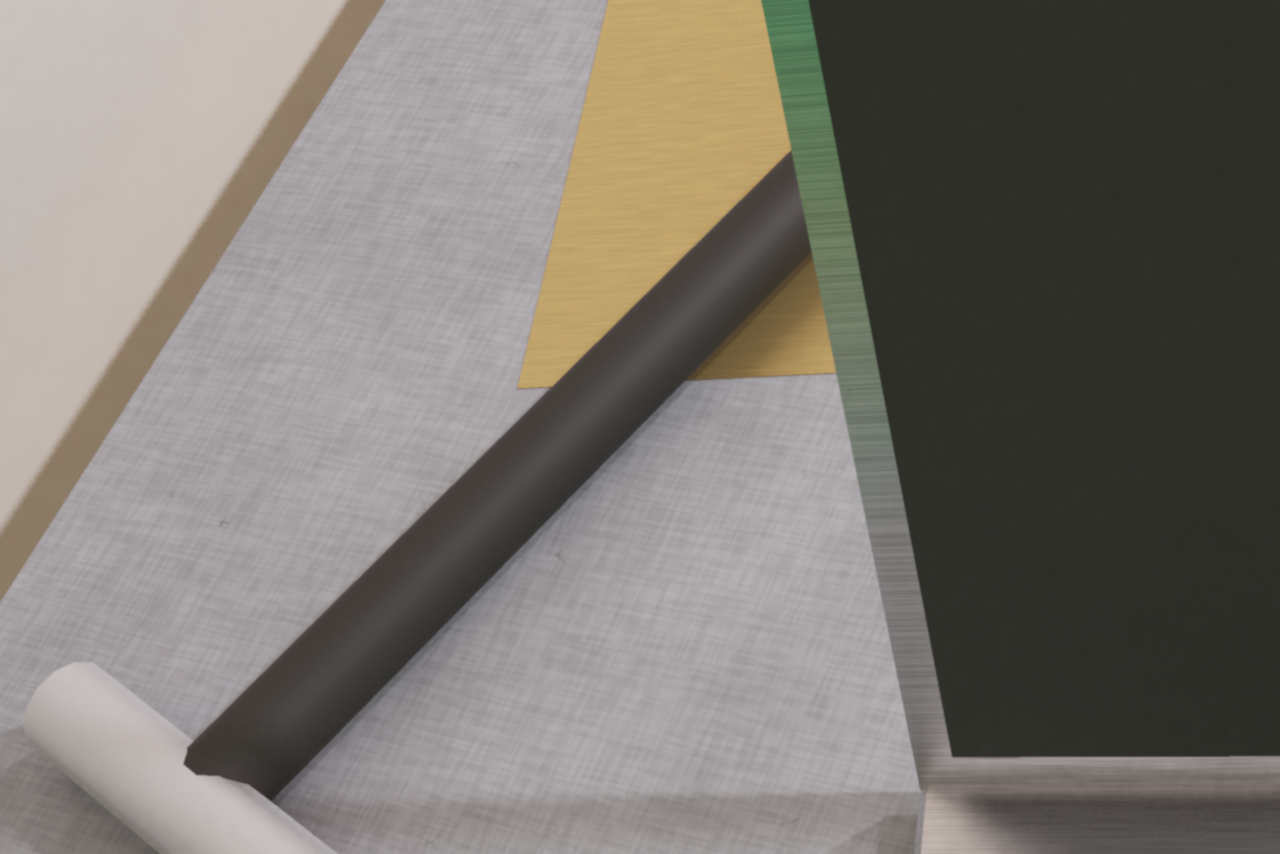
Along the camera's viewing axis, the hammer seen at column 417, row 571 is 0.65 meters out.
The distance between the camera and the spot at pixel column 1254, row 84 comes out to 0.46 meters.
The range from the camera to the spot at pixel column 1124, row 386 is 0.51 meters.
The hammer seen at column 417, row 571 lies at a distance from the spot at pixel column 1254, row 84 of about 0.27 meters.
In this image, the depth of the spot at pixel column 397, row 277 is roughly 0.76 meters.
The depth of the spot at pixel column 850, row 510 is 0.66 meters.
